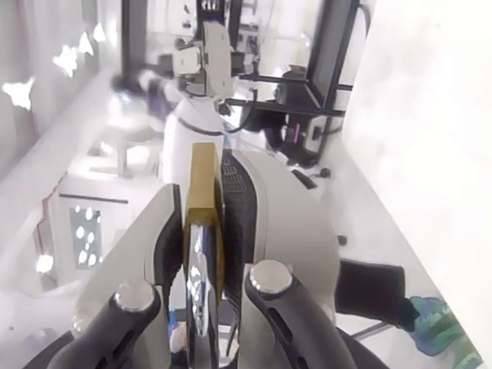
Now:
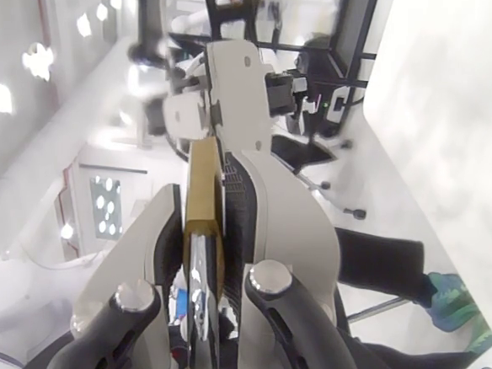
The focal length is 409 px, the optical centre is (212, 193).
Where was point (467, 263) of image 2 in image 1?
[451, 280]
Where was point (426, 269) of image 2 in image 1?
[408, 293]
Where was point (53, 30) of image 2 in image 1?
[34, 61]
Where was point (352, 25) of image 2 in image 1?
[327, 58]
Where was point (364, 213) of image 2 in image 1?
[345, 239]
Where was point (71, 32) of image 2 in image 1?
[52, 63]
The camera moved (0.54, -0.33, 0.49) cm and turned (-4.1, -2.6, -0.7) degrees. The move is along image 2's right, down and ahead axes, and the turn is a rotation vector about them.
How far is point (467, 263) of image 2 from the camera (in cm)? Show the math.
Match in image 1: (451, 280)
Lens distortion: too large to triangulate
Depth by eye ≈ 30.7 cm
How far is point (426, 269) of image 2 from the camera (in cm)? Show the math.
Match in image 1: (408, 293)
Lens distortion: small
Corrected for the turn = (408, 293) rotated by (4.1, 2.6, 0.7) degrees = (427, 267)
Parallax in y = 267 − 269 = -2 px, too small to triangulate
Depth by eye ≈ 118.6 cm
